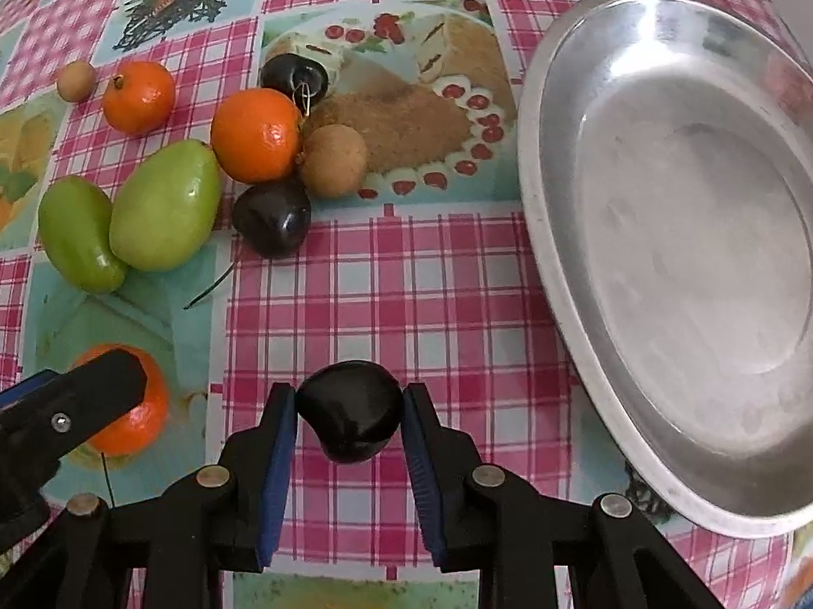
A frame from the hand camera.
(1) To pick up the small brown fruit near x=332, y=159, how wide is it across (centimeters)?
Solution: around 2.4 cm
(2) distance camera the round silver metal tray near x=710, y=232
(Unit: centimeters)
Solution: around 13.1 cm
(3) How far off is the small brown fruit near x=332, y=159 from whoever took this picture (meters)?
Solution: around 0.142 m
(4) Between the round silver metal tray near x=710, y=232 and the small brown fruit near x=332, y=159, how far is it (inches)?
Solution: around 6.3 in
